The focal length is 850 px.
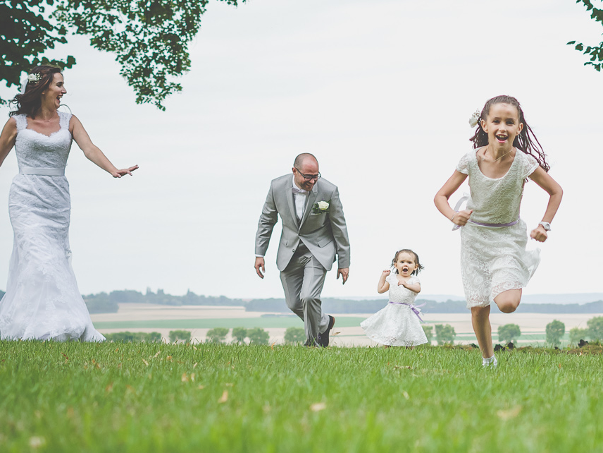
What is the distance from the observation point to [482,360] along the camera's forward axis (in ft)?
29.3

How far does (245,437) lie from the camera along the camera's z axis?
3.51 m

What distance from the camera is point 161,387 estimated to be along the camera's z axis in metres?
5.63

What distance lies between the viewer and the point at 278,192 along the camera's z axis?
47.5 ft

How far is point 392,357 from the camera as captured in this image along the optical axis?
1003 cm

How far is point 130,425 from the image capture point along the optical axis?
155 inches

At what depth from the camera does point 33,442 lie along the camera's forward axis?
3.64 metres

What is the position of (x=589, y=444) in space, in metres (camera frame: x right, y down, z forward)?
(1.19, 0.89, 3.40)

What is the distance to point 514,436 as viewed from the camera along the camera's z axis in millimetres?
3578

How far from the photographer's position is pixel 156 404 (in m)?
4.71

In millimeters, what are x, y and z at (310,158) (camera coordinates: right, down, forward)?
(213, -1149, 14224)
